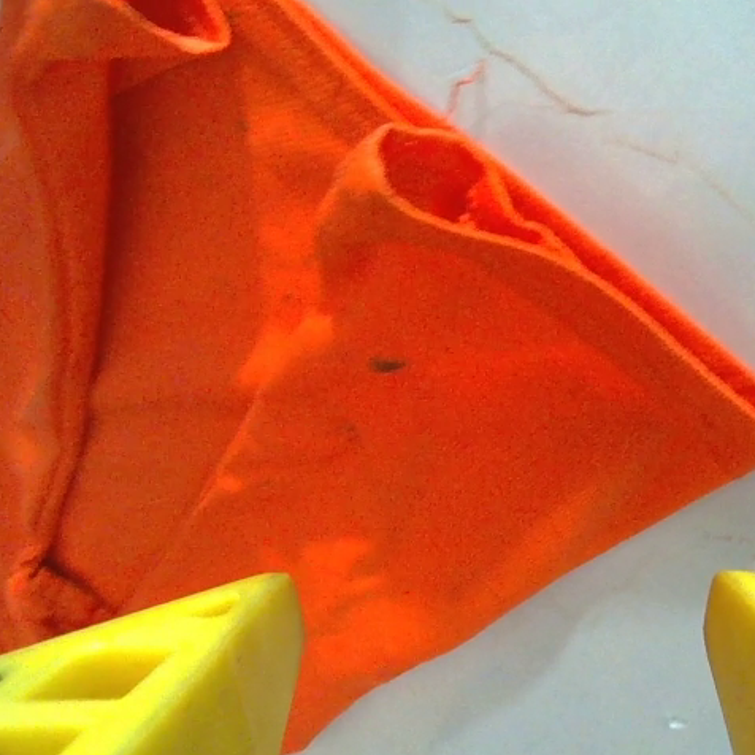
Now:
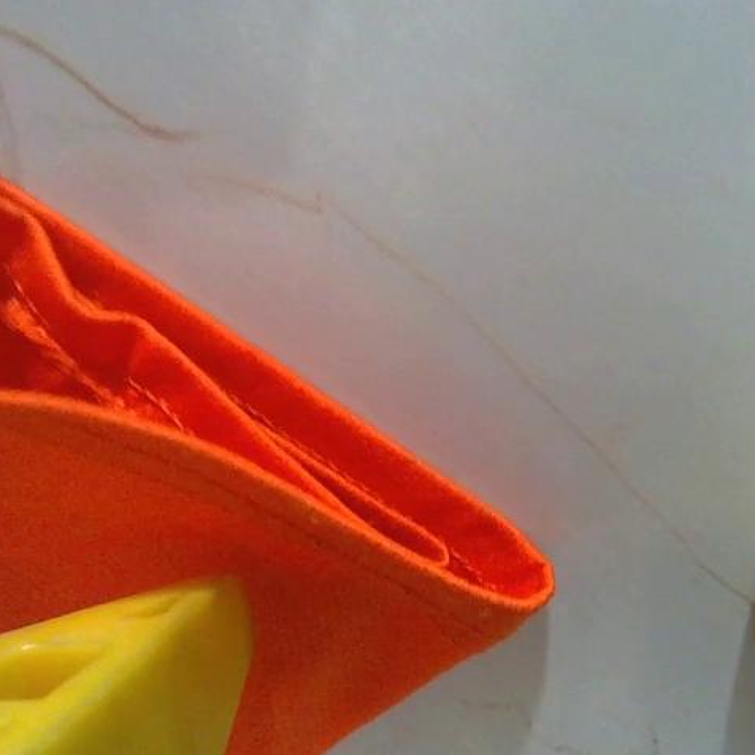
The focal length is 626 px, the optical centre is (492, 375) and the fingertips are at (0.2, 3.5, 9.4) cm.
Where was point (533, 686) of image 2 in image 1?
out of view
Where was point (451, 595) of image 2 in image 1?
[733, 416]
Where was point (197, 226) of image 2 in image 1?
[589, 169]
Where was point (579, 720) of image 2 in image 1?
out of view
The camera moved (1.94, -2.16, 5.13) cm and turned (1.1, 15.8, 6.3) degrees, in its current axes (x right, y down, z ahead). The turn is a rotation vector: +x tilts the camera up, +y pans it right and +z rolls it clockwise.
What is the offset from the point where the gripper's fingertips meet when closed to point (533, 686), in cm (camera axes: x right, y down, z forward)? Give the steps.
Same point in image 1: out of view, so can't triangulate
Estimated depth ≈ 11.2 cm
Right of the camera = (x - centre x) · depth / focal length = (533 - 492) · 11.2 / 626 = 0.7 cm
Down from the camera = (y - centre y) · depth / focal length = (686 - 375) · 11.2 / 626 = 5.6 cm
Offset = (right, down, depth) - fingertips = (0.7, 5.6, 11.2) - (0.2, 3.5, 9.4) = (0.5, 2.1, 1.8) cm
Between the fingers? no
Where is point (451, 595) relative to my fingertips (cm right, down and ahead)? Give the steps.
Same point in image 1: (733, 416)
Lens distortion: small
Corrected for the turn = (733, 416) rotated by (-1.1, -15.8, -6.3) degrees = (553, 409)
Disparity in y = 409 - 595 = -186 px
Pixels from centre = 409 - 375 = 34 px
Depth = (focal length · move down - pixels from centre · move ahead) / disparity = (626 · (-2.16) - 34 · 5.13) / (-186) = (-1352.16 - 174.42) / (-186) = -1526.58 / (-186) = 8.2 cm
Right of the camera = (x - centre x) · depth / focal length = (451 - 492) · 8.2 / 626 = -0.5 cm
Down from the camera = (y - centre y) · depth / focal length = (595 - 375) · 8.2 / 626 = 2.9 cm
Offset = (right, down, depth) - fingertips = (-0.5, 2.9, 8.2) - (0.2, 3.5, 9.4) = (-0.7, -0.6, -1.2) cm
Between the fingers? maybe
